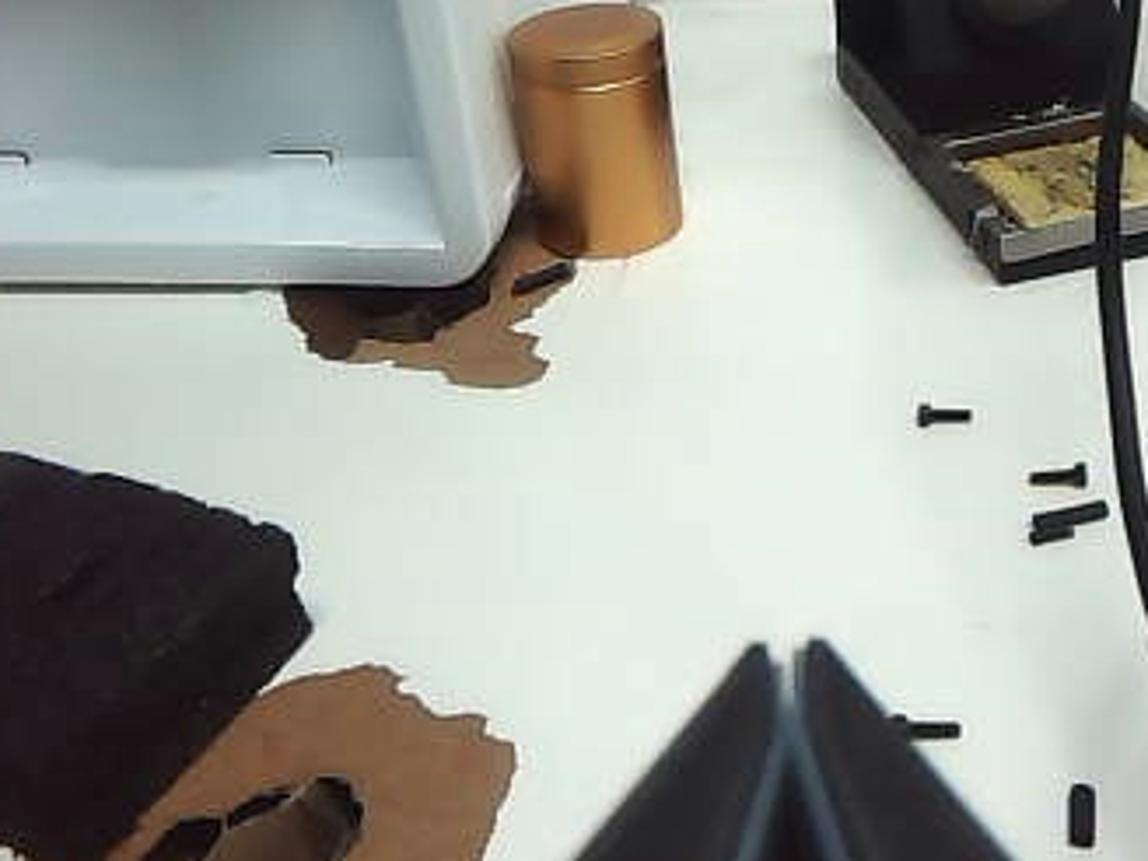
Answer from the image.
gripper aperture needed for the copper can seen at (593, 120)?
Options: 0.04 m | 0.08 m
0.04 m
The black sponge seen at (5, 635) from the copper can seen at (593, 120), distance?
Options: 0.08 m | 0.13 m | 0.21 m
0.21 m
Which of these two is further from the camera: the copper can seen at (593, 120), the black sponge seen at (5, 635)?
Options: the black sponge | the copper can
the copper can
